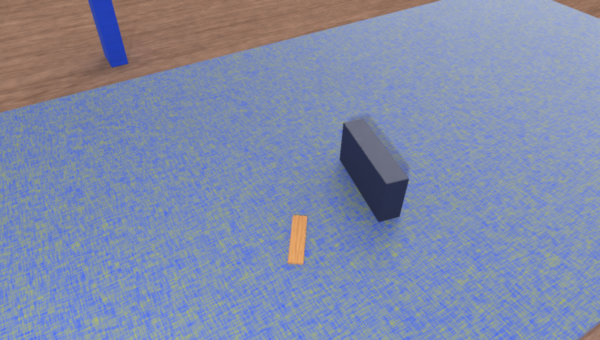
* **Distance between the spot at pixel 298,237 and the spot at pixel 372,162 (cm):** 15.6
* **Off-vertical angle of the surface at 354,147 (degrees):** 0
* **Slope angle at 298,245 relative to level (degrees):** 0
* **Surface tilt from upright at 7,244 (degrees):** 90
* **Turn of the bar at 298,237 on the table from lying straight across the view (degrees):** 86
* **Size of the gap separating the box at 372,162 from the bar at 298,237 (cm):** 10.1
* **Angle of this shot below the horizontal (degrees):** 42
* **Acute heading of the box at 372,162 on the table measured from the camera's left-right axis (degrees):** 71
